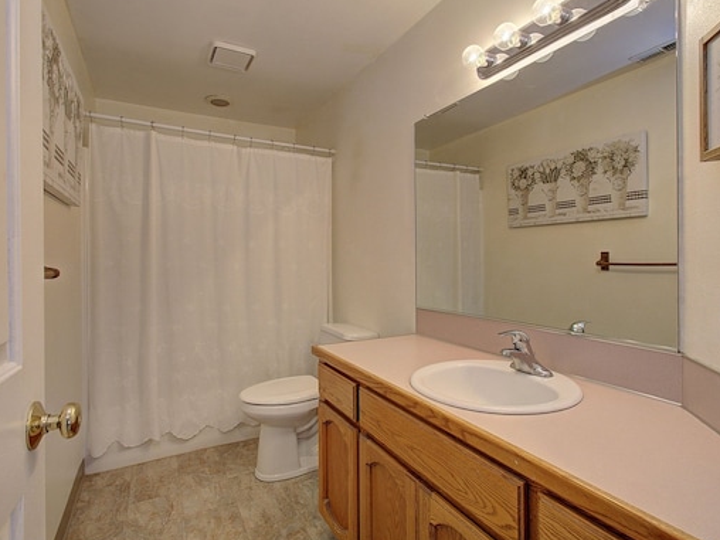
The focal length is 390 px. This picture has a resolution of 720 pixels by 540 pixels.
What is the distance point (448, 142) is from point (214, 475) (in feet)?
7.07

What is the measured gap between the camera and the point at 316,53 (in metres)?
2.26

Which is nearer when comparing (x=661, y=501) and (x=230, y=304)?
(x=661, y=501)

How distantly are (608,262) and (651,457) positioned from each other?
24.5 inches

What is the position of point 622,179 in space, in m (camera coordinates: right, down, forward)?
(0.77, -0.27, 1.13)

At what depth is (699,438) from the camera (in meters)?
0.79

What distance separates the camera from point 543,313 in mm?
1363

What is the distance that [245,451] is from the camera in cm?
250

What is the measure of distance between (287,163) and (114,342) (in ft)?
5.03

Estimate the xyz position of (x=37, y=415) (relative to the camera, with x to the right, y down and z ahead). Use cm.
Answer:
(-49, 22, 61)

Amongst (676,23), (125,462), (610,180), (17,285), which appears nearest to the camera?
(17,285)

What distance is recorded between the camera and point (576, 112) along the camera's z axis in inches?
49.8

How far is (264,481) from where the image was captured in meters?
2.14

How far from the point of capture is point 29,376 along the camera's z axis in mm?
593

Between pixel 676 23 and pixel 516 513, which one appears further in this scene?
pixel 676 23

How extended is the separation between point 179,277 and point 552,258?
2.08 m

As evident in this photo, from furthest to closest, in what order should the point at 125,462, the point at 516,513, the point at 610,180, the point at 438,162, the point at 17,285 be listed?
the point at 125,462 → the point at 438,162 → the point at 610,180 → the point at 516,513 → the point at 17,285

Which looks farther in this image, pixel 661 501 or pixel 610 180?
pixel 610 180

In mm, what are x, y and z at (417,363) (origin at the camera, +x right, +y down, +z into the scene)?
(208, 336, 1414)

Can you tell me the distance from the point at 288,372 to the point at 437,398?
1.88 meters

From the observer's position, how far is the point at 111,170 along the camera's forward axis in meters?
2.26

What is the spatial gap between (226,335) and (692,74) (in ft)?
8.21

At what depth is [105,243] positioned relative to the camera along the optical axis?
88.2 inches
